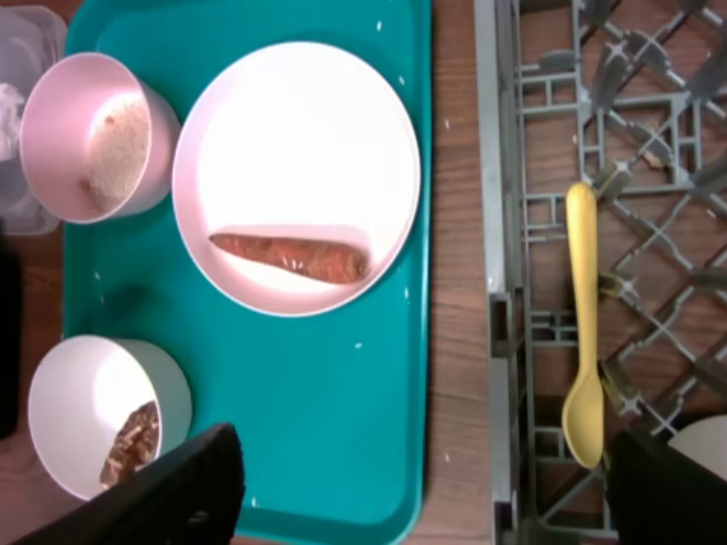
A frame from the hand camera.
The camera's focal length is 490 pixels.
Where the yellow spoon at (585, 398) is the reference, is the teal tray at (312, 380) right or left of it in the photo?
left
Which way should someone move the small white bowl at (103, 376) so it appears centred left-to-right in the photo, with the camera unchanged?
right
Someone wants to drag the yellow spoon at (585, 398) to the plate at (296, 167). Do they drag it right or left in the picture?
left
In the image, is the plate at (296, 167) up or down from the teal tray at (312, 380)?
up
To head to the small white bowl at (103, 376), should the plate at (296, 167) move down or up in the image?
down
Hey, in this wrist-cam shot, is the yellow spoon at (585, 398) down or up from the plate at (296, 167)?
down
